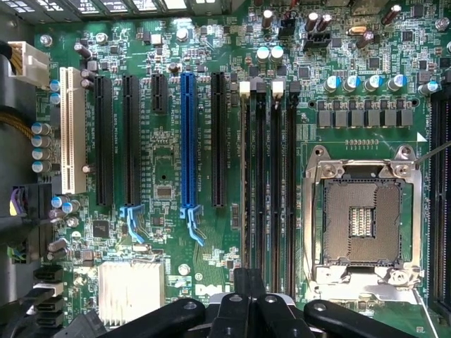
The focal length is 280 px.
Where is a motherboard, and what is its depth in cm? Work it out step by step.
Position in the image: (257, 136)
Edge pixels: (33, 168), (440, 168)
Apparent size = 440 - 33 = 407 px
True size ≈ 27.5 cm
Depth = focal length * true size / apparent size = 280 * 27.5 / 407 = 18.9 cm
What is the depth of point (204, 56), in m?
0.192
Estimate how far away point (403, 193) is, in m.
0.183
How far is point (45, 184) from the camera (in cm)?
19.7
